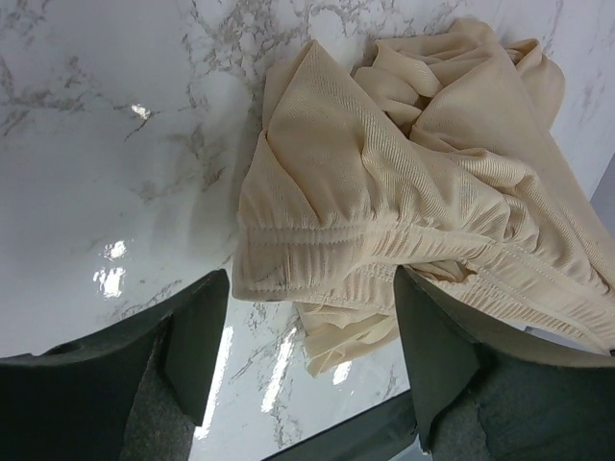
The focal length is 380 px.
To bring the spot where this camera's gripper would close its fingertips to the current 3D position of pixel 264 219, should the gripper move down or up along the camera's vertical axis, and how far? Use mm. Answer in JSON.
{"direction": "up", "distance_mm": 24}

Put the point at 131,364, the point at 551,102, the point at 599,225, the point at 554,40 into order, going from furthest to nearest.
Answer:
the point at 554,40 > the point at 551,102 > the point at 599,225 > the point at 131,364

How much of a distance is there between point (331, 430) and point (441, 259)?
0.712 feet

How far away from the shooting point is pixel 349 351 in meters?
0.283

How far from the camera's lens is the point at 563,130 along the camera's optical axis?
0.425 m

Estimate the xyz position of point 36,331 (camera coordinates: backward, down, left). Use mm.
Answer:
(-146, 39, 109)

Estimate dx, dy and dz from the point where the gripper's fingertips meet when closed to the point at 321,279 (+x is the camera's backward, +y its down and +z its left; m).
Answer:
(-0.016, 0.002, -0.005)

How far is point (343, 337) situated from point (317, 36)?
0.182m

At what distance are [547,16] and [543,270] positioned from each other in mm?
223

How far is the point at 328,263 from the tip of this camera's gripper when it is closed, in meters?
0.017

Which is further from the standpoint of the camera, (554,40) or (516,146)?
(554,40)

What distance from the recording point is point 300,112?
155 millimetres

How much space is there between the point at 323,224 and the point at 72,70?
102mm

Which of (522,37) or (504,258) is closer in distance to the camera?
(504,258)

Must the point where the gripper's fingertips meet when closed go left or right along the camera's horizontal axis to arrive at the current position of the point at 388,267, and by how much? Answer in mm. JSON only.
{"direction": "right", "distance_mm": 44}

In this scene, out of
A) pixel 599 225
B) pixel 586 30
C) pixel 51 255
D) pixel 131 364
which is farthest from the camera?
pixel 586 30

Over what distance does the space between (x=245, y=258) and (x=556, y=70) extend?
0.269 meters

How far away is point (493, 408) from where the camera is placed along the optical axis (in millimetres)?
68

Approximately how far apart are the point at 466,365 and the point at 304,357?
204 mm

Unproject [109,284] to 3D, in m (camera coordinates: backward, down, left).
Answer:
(-0.158, 0.022, 0.086)

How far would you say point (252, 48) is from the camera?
0.157m

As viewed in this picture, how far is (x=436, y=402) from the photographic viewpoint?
10.0 centimetres

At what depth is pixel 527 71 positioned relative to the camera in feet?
0.829

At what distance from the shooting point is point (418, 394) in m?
0.117

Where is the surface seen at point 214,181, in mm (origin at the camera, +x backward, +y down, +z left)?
(-170, -23, 44)

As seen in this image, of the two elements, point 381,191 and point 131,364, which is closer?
point 131,364

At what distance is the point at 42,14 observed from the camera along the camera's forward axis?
11.2 cm
